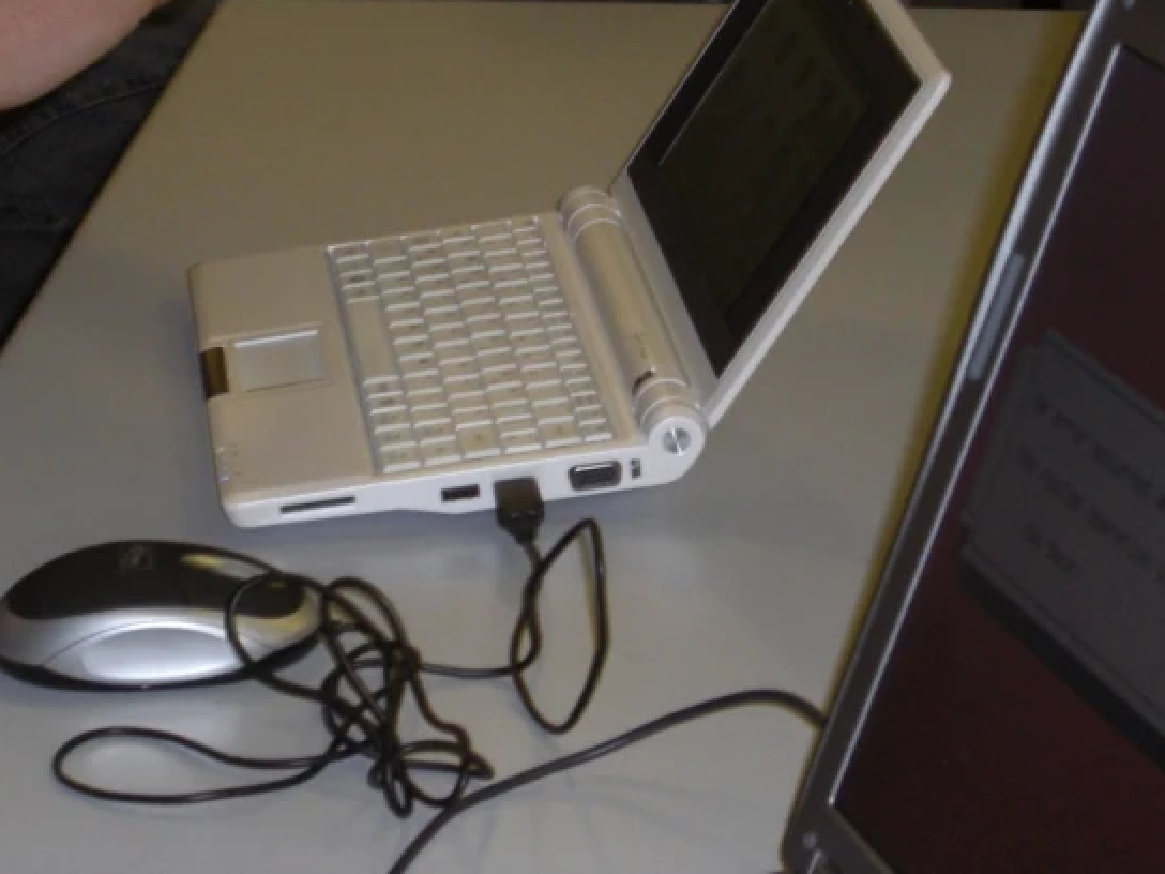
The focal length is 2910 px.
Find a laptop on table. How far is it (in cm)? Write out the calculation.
Position in the image: (577, 277)
Endpoints: (223, 502), (930, 52)
Size in the image = sqrt((930 - 223)^2 + (502 - 52)^2) = 838 px
Physical size ≈ 27.7 cm
Distance from the camera = focal length * physical size / size in the image = 2910 * 27.7 / 838 = 96.2 cm
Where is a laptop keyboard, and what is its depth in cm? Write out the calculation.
Position in the image: (465, 345)
Endpoints: (339, 245), (577, 444)
Size in the image = sqrt((577 - 339)^2 + (444 - 245)^2) = 310 px
Physical size ≈ 10.4 cm
Distance from the camera = focal length * physical size / size in the image = 2910 * 10.4 / 310 = 97.6 cm
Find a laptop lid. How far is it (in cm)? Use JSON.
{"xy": [776, 146], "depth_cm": 95.0}
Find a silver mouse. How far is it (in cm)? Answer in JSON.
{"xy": [142, 618], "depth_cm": 87.6}
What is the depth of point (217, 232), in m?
1.100
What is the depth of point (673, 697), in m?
0.884
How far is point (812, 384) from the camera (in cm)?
102.2
